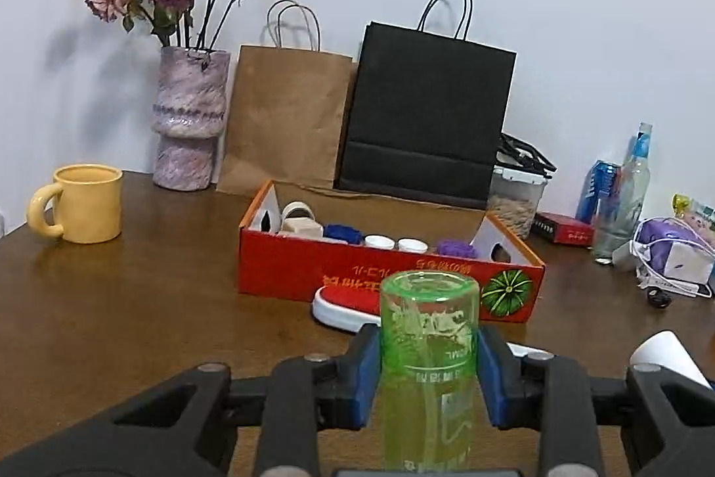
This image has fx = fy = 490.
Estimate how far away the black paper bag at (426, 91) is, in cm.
82.2
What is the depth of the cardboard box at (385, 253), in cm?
52.4
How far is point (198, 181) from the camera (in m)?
0.782
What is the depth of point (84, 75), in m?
0.770
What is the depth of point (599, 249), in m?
0.883
